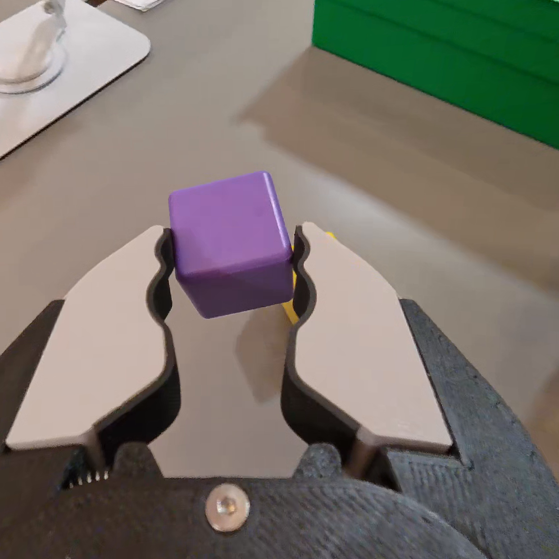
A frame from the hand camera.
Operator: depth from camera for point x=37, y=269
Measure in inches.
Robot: 9.7 in.
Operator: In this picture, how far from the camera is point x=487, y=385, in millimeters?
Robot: 78 mm.
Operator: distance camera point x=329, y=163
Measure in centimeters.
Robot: 31.3 cm.
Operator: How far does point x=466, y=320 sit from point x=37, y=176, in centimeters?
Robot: 35.0 cm.
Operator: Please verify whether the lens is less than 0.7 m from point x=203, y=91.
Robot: Yes.
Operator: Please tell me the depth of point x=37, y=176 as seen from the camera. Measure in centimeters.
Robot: 27.9 cm.
